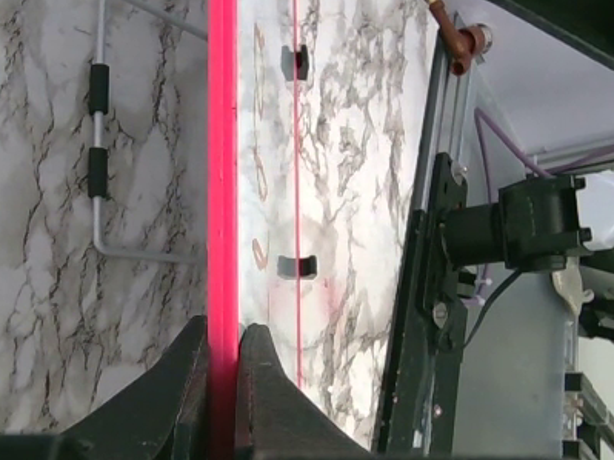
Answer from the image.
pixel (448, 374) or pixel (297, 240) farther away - Pixel (448, 374)
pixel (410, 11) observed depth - 70 cm
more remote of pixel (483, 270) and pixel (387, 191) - Pixel (483, 270)
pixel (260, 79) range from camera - 45 cm
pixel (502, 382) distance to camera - 77 cm
